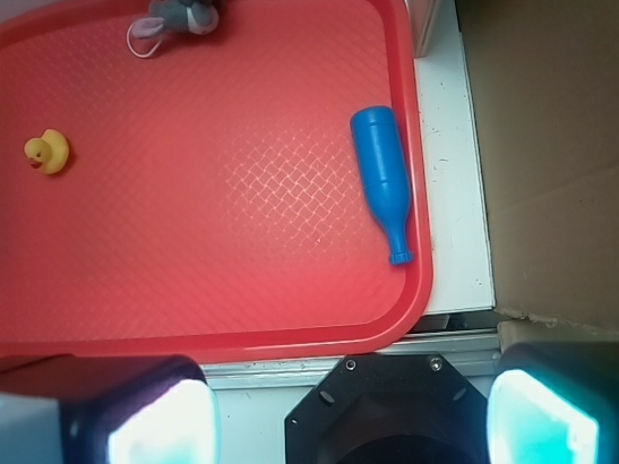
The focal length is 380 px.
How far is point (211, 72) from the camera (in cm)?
29.4
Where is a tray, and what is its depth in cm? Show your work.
Location: (337, 334)
Endpoints: (210, 36), (215, 363)
Apparent size = √((215 - 210)² + (363 - 36)²) = 327 px
True size ≈ 26.0 cm
Distance = focal length · true size / apparent size = 380 · 26.0 / 327 = 30.2 cm
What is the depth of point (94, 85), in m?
0.293
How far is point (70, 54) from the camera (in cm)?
29.5
